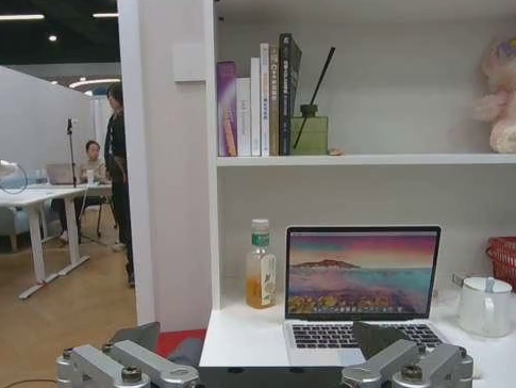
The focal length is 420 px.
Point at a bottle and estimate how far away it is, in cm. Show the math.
Position in the image: (261, 262)
Edge pixels: (260, 219), (260, 308)
Apparent size = 308 - 219 = 89 px
Real size ≈ 20.5 cm
Depth = focal length · real size / apparent size = 420 · 20.5 / 89 = 96.7 cm
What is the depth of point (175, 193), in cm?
116.0
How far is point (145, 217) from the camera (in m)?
1.168
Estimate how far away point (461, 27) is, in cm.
103.9
